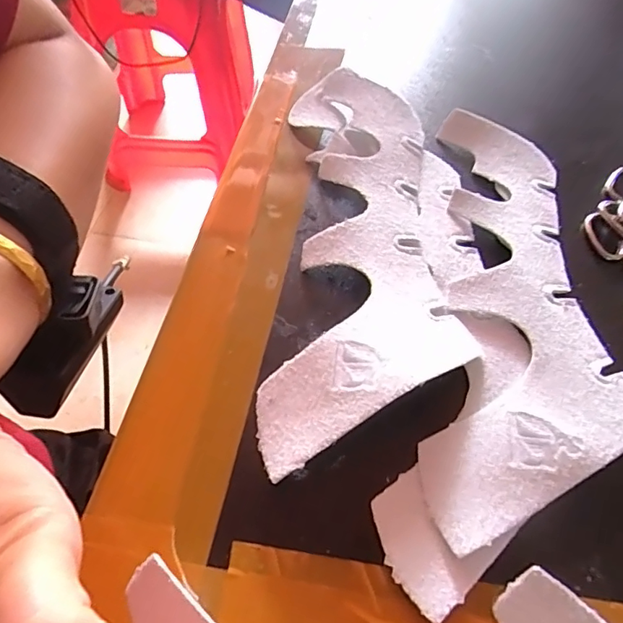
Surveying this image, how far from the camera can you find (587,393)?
0.192m

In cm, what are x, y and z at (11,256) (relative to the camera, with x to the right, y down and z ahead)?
(-10.5, -1.9, 18.0)

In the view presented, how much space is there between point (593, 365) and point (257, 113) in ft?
0.716

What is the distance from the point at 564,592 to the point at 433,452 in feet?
0.178

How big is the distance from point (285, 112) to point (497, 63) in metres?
0.734

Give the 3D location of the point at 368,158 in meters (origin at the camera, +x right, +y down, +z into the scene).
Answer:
(0.029, -0.077, 0.256)

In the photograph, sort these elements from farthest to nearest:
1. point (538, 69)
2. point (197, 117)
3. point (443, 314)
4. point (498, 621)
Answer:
point (197, 117) > point (538, 69) > point (443, 314) > point (498, 621)

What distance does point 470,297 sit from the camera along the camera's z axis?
0.216 meters

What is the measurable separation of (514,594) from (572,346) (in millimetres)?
97

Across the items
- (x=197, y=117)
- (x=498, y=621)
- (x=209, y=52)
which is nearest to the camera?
(x=498, y=621)

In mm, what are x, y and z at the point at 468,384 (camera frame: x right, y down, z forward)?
(60, 28, 197)

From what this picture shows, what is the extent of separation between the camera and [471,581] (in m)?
0.158

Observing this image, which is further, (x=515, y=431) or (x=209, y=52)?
(x=209, y=52)

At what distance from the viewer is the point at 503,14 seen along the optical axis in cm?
77.0

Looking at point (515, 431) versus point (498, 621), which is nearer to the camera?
point (498, 621)

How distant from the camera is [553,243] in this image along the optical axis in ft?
0.778

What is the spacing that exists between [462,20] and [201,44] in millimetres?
534

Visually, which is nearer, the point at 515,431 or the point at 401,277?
the point at 515,431

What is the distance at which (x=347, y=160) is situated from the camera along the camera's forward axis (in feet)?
0.849

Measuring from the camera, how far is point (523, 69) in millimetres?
848

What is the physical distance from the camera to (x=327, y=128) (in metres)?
0.279

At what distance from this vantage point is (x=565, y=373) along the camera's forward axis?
19.6cm

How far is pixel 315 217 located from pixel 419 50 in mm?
831
